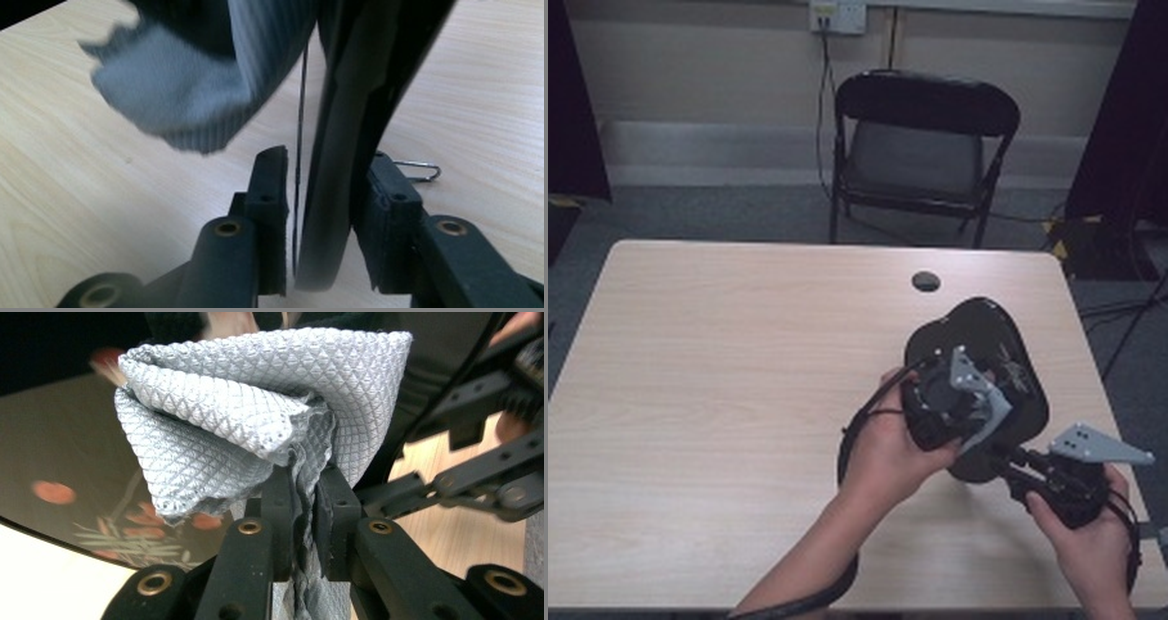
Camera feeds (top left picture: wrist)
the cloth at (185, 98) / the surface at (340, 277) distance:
0.123 metres
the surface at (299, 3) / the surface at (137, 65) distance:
0.053 metres
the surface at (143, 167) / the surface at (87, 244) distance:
0.064 metres
